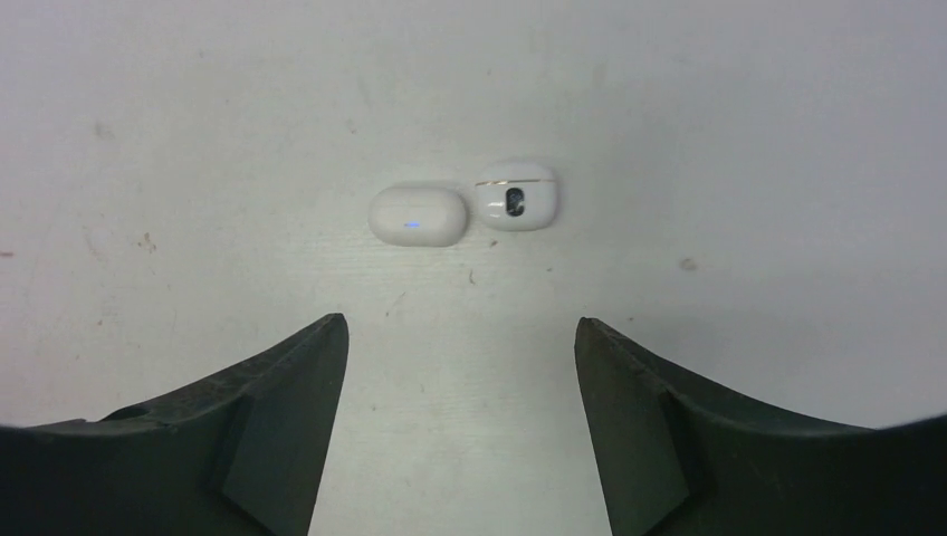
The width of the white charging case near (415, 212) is 4.1 centimetres.
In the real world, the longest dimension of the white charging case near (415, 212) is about 6.9 centimetres.
